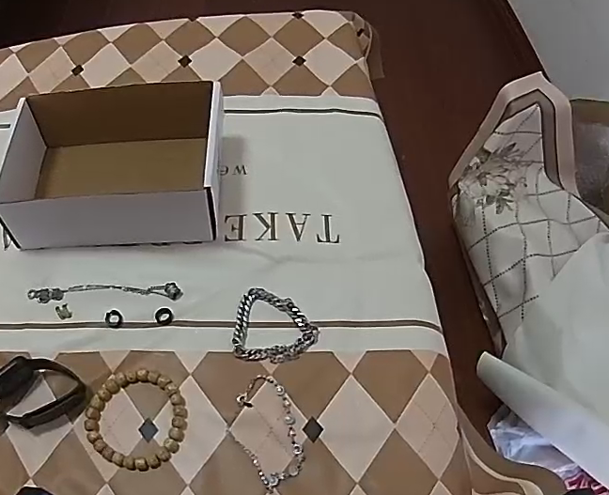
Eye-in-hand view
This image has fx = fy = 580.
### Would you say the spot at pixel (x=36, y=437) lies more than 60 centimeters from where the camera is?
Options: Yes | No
No

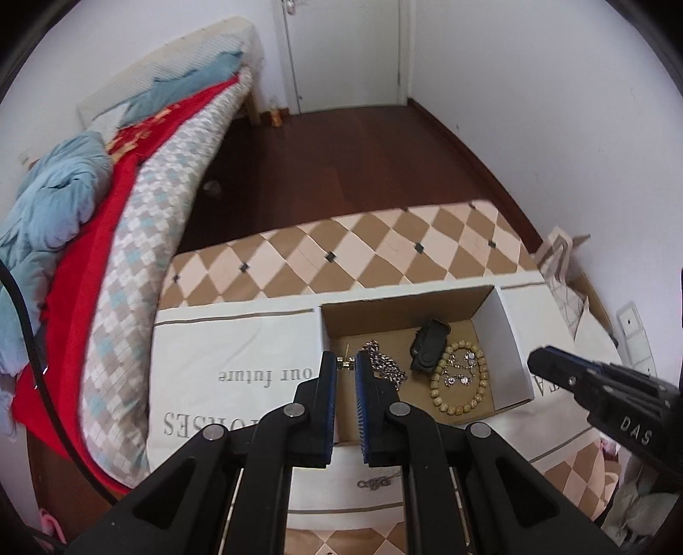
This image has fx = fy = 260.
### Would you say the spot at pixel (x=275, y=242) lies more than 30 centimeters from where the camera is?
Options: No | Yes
Yes

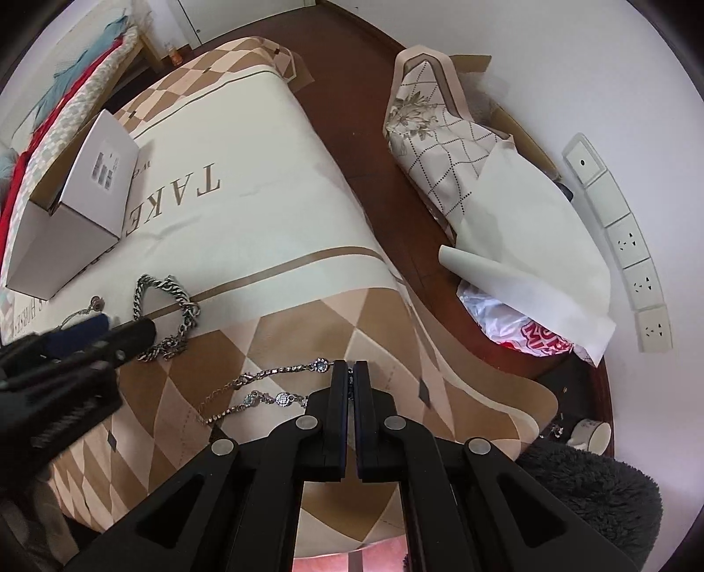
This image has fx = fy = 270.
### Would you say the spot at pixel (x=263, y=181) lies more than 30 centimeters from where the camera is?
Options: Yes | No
No

